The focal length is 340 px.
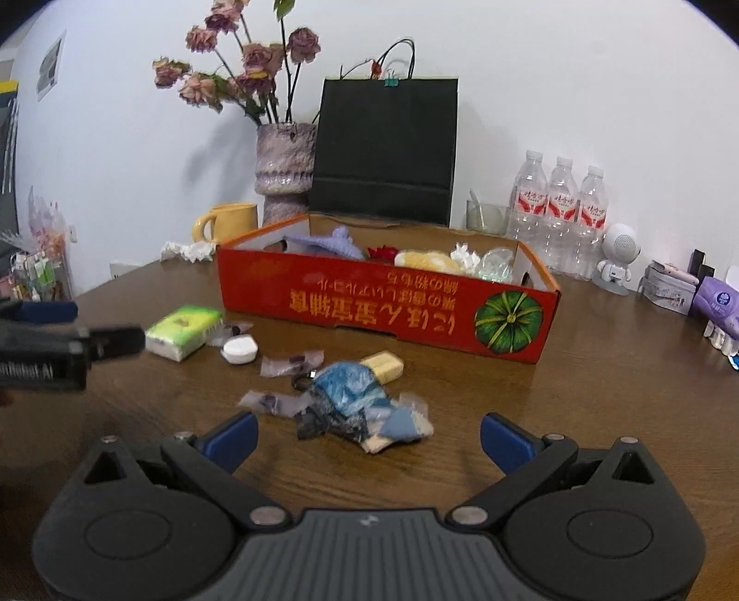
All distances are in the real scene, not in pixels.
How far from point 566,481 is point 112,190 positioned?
1.417 metres

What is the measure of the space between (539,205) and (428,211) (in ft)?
0.682

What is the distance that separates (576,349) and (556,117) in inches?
19.07

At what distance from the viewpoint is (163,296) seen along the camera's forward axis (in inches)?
14.99

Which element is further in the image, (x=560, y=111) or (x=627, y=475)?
(x=560, y=111)

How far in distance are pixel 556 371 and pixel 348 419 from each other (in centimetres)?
20.1

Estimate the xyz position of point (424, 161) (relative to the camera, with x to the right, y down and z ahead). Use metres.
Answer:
(0.089, -0.286, 0.516)

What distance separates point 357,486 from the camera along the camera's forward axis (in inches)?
6.65

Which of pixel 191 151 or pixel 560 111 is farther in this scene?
pixel 191 151

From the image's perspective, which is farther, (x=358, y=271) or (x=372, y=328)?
(x=372, y=328)

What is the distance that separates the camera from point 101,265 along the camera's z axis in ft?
3.576

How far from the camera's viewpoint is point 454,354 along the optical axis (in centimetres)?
29.4

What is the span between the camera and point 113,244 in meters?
1.013

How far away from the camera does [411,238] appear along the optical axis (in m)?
0.481

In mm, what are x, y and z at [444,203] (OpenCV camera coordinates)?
(122, -216, 535)

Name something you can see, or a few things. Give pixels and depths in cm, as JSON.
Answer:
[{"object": "blue crumpled bag", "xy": [352, 392], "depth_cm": 19.8}]

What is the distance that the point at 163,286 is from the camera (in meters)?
0.416

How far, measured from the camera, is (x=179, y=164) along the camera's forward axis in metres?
0.789
